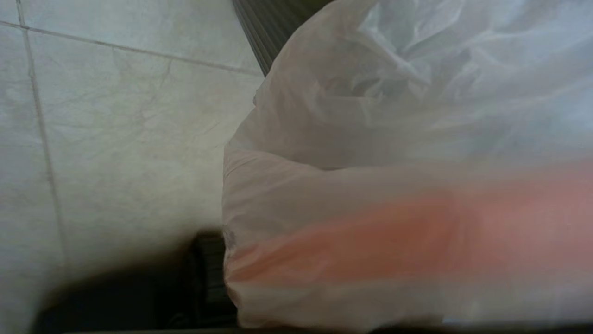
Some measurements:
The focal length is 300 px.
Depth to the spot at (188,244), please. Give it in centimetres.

50.8 cm.

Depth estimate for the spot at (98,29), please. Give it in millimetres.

273 mm.

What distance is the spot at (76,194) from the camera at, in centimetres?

37.7 cm.

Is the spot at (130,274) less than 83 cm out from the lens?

Yes.

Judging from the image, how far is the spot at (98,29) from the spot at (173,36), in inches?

2.5 in.

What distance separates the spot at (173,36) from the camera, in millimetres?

294 mm.

